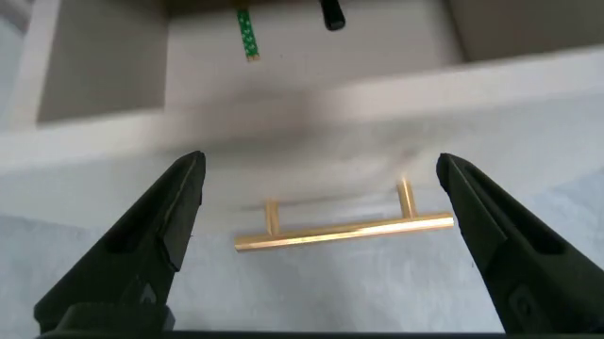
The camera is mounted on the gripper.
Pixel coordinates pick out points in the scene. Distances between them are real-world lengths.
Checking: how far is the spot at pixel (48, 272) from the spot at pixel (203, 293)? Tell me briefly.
I'd say 36.8 centimeters.
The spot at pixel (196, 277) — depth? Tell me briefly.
Roughly 60.5 centimeters from the viewpoint.
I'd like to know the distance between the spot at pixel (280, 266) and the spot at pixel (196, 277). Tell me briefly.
Best guess: 18.8 centimeters.
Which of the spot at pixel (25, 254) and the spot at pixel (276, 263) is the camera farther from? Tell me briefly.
The spot at pixel (25, 254) is the more distant one.
